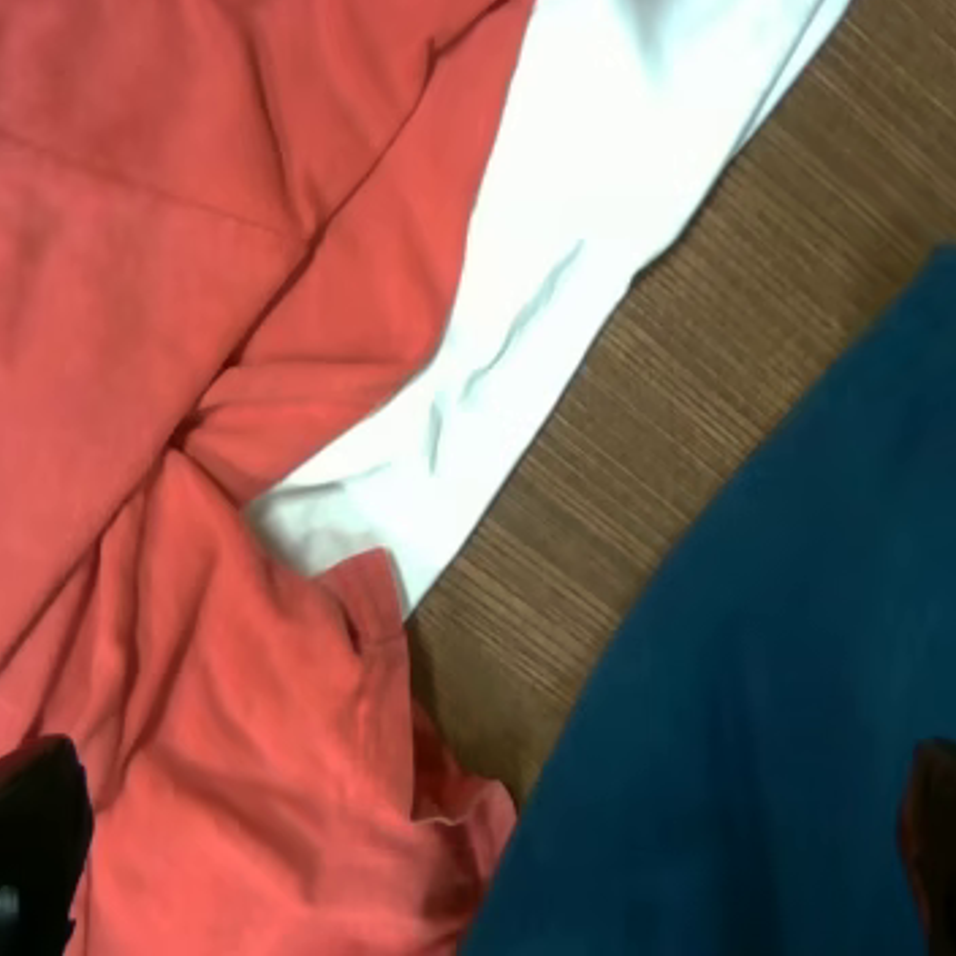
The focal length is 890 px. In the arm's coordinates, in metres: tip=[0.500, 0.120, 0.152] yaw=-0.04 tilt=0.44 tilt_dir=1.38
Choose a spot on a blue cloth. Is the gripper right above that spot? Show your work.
Blue cloth: at (938, 579)
Where the gripper would land: (454, 575)
Offset right in the picture: about 0.146 m
Offset up in the picture: about -0.001 m
Picture right, in the arm's axes = (cos(yaw), sin(yaw)) = (cos(-0.04), sin(-0.04)) = (0.999, -0.040)
Picture up, in the arm's axes = (-sin(yaw), cos(yaw)) = (0.040, 0.999)
Move = offset right * picture right + offset up * picture up = 0.146 * (0.999, -0.040) + (-0.001) * (0.040, 0.999) = (0.146, -0.007) m
Target = tip + move = (0.500, 0.120) + (0.146, -0.007) = (0.646, 0.113) m
Length of the move = sqrt(0.146^2 + (-0.007)^2) = 0.146 m
Lined up (within 0.02 m)? 0.146 >= 0.02, so no
